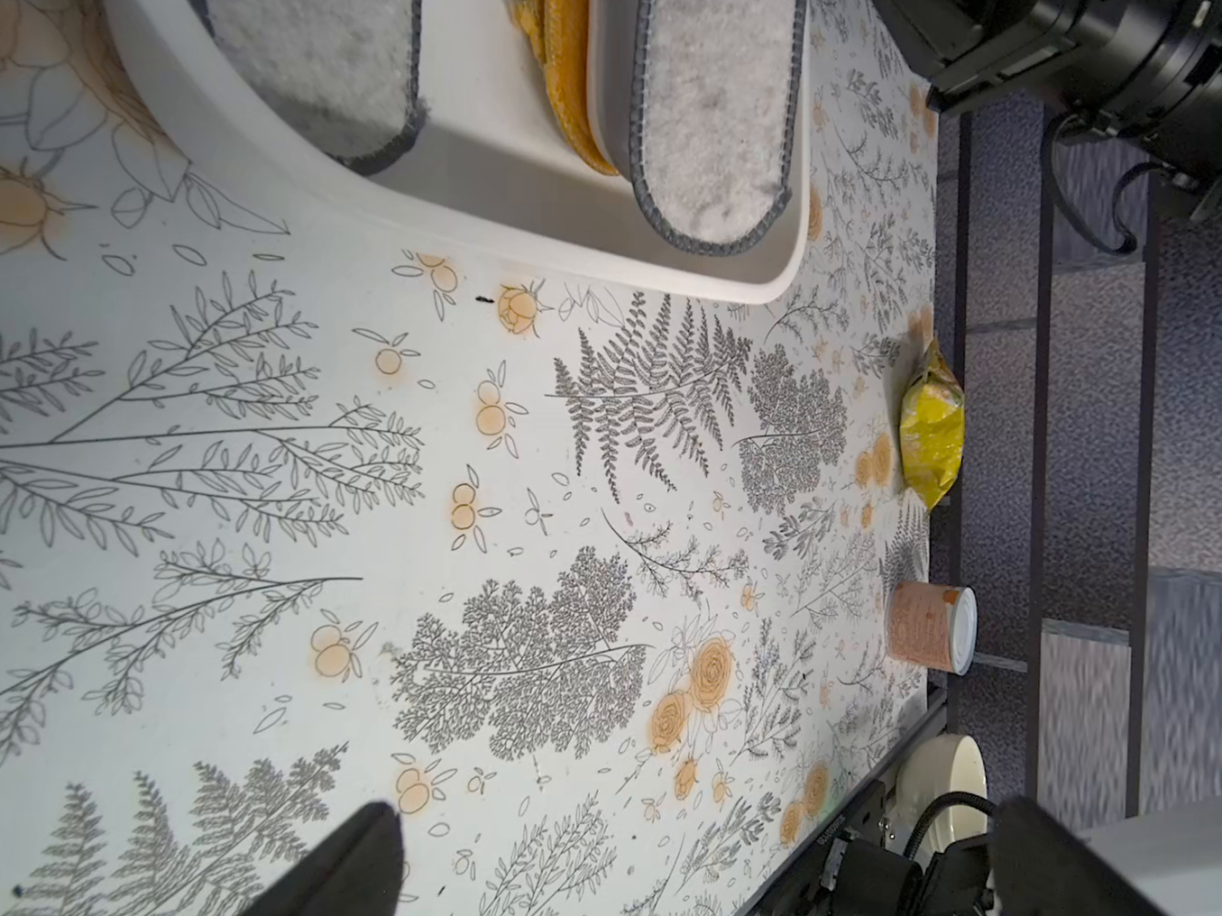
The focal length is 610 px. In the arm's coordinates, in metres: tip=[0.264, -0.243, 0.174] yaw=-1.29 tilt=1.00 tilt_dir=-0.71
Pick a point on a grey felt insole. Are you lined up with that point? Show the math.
Grey felt insole: pixel (310, 13)
Spot straight below the gripper: (294, 660)
Gap right in the picture ≈ -0.011 m, ignoring height (the point only appears right of the landing spot because of the viewpoint)
Gap up in the picture ≈ 0.167 m
Picture right, in the arm's axes = (cos(yaw), sin(yaw)) = (cos(-1.29), sin(-1.29)) = (0.277, -0.961)
Picture up, in the arm's axes = (-sin(yaw), cos(yaw)) = (0.961, 0.277)
Move = gap right × picture right + gap up × picture up = -0.011 × (0.277, -0.961) + 0.167 × (0.961, 0.277) = (0.157, 0.057) m
Goal = tip + move = (0.264, -0.243) + (0.157, 0.057) = (0.421, -0.186) m
Length of the move = √(0.157² + 0.057²) = 0.167 m
Lined up (within 0.02 m)? 0.167 ≥ 0.02, so no
